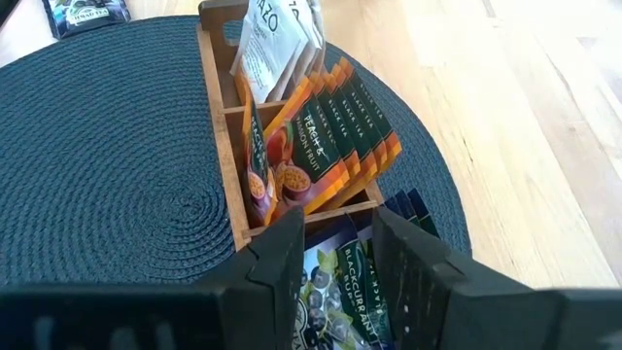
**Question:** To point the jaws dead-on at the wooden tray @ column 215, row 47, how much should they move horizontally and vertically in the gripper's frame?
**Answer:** left: 7.7 centimeters, then up: 6.3 centimeters

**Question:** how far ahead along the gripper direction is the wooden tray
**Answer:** 13.6 centimeters

